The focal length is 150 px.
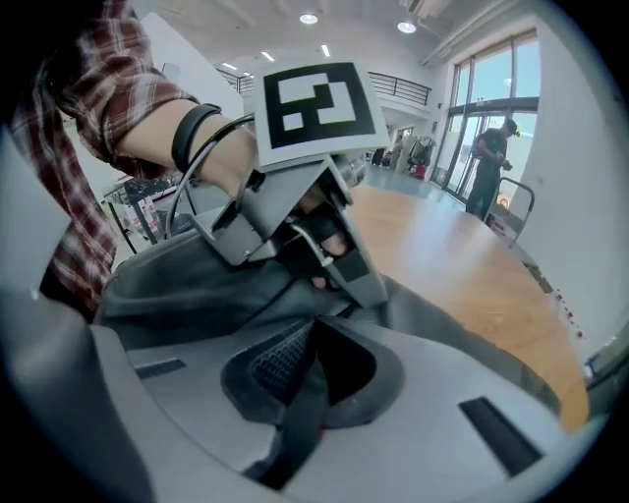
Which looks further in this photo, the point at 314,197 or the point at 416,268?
the point at 416,268

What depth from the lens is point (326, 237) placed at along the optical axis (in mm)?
121

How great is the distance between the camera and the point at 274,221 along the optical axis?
111 mm

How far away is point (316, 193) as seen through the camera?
116mm

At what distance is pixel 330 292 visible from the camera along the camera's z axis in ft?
0.52

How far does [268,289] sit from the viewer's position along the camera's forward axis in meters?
0.15

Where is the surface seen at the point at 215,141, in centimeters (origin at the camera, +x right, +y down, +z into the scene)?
(-9.9, -10.2, 11.0)

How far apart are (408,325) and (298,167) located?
0.17 meters

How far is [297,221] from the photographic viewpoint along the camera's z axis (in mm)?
122

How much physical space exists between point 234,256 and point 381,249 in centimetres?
26.4

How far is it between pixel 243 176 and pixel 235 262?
3.23 inches

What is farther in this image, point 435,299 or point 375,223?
point 375,223

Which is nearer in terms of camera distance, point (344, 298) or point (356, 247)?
point (356, 247)

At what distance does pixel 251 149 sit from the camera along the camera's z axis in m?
0.12

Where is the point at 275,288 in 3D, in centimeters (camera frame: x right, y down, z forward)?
(-4.5, 4.6, 15.4)

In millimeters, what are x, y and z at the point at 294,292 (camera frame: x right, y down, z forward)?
(-25, 50, 156)

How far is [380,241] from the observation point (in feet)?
1.02

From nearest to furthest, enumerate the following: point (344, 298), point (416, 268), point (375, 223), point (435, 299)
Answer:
point (344, 298)
point (435, 299)
point (416, 268)
point (375, 223)

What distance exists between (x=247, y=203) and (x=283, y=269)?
0.09 m

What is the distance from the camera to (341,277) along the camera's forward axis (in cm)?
12.7

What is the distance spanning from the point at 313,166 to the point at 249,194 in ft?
0.18

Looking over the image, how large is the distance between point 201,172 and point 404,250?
361mm

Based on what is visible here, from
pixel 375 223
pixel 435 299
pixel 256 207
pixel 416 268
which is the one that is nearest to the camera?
pixel 256 207
